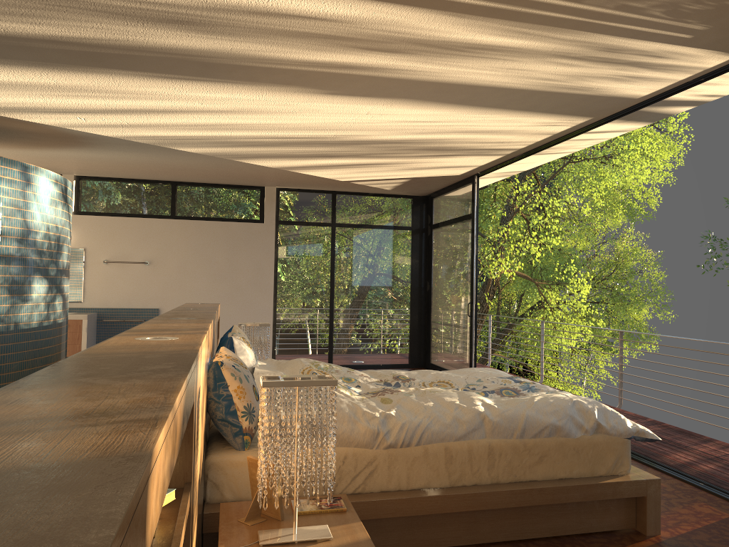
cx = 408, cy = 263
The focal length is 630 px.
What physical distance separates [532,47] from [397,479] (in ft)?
6.60

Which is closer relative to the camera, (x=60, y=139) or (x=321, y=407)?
(x=321, y=407)

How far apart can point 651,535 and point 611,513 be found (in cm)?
21

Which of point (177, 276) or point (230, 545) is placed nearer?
point (230, 545)

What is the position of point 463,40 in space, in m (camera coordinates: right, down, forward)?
(0.23, -0.93, 2.61)

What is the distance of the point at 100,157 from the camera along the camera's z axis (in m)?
4.84

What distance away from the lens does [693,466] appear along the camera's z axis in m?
4.19

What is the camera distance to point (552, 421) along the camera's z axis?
301cm

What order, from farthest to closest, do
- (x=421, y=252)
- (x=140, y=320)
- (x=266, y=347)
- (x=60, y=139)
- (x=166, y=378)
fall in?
(x=421, y=252) → (x=140, y=320) → (x=266, y=347) → (x=60, y=139) → (x=166, y=378)

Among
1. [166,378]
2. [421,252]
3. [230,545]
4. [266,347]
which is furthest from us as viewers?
[421,252]

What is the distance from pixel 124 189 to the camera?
8.04 metres

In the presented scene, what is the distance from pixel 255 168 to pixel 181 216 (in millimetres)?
3402

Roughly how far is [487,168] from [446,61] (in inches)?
163

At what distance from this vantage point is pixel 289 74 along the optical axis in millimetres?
2757

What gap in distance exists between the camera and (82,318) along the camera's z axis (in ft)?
23.9

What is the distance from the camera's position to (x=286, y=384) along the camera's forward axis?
2.00m

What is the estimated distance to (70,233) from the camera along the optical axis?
3.63 metres

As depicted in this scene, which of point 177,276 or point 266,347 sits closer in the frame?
point 266,347

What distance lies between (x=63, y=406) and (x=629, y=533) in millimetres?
2820

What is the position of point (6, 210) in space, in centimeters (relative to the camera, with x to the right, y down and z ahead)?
(-186, -25, 291)

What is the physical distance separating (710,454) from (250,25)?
13.8 ft

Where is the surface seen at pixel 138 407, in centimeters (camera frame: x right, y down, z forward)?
(-42, 22, 97)

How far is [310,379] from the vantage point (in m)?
2.05
